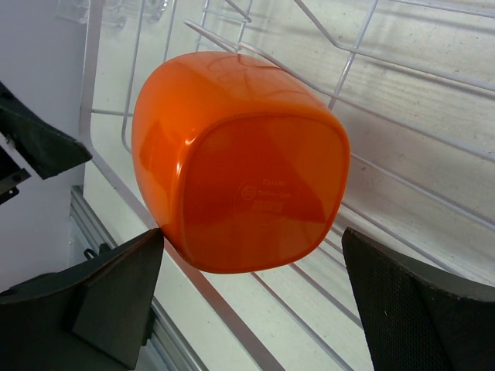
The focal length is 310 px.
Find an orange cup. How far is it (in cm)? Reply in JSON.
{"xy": [241, 154], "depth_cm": 11.2}
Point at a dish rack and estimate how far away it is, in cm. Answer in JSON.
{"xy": [401, 69], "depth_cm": 19.3}
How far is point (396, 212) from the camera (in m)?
0.20
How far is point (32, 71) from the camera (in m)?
0.53
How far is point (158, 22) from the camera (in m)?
0.38
